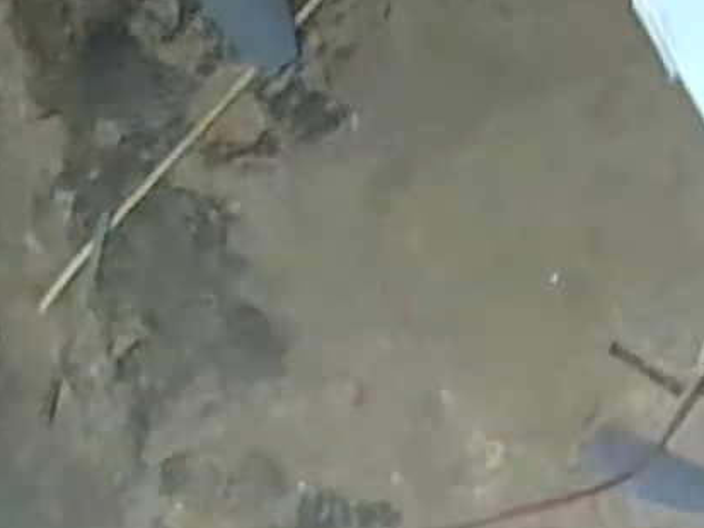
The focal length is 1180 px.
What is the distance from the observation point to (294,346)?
134.1 centimetres

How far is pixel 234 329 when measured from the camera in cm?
136.0

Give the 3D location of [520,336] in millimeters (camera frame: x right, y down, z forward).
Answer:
(193, 83, 1346)

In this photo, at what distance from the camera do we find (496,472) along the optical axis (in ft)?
4.287

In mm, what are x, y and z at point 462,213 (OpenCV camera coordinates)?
(130, -59, 1376)

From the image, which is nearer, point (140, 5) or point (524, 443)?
point (524, 443)

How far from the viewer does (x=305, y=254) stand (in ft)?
4.481

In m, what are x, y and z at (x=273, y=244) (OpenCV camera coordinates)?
(-0.091, -0.023, 1.374)

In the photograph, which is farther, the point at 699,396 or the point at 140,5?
the point at 140,5

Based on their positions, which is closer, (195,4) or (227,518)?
(227,518)

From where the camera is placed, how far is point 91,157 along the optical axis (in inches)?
55.68

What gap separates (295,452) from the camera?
131.6cm

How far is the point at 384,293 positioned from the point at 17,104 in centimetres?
51.0

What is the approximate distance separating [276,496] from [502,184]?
1.447 feet

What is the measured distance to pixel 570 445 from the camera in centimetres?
131.3

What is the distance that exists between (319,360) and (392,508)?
7.22 inches

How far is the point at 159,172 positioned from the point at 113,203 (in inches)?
2.56

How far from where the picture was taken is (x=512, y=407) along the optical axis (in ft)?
4.355

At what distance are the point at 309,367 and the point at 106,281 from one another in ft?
0.867

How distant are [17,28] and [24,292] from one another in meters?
0.338

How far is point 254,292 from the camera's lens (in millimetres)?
1365
